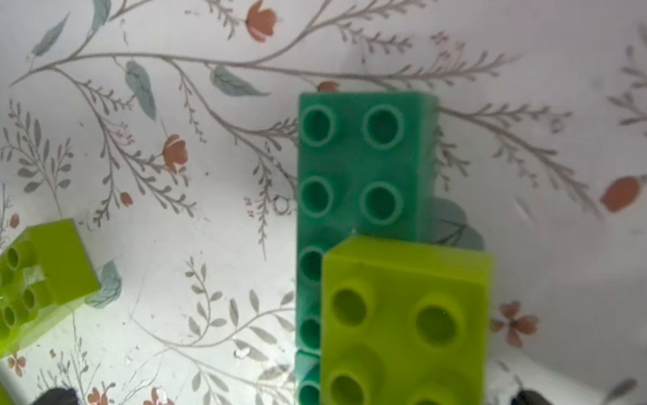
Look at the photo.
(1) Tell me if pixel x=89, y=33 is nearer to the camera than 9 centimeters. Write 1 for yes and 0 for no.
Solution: 0
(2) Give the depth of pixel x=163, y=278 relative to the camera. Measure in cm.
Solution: 16.6 centimeters.
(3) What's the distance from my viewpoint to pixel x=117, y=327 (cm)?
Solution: 17.9 centimeters.
